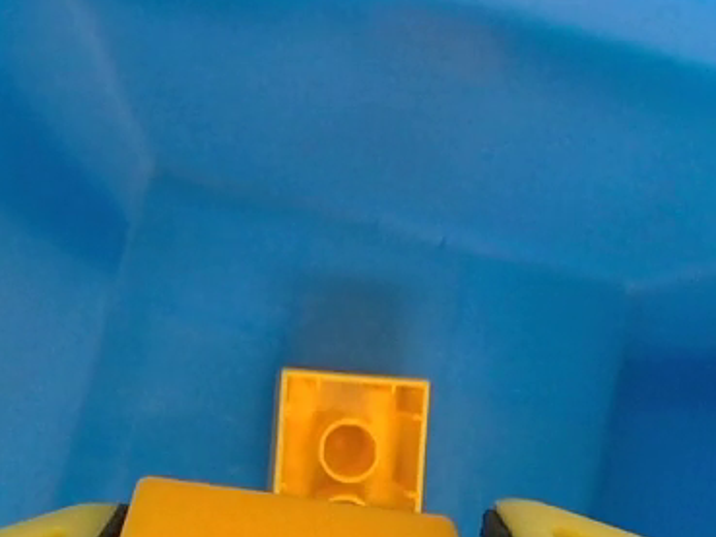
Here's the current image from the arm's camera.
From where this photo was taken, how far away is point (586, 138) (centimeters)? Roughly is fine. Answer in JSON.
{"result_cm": 11}
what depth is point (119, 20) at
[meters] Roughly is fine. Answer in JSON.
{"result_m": 0.10}
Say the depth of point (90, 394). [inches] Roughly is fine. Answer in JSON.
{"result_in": 7}
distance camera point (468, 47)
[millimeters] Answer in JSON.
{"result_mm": 93}
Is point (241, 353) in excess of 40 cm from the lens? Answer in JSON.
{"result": false}
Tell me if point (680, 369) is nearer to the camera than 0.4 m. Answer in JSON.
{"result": true}
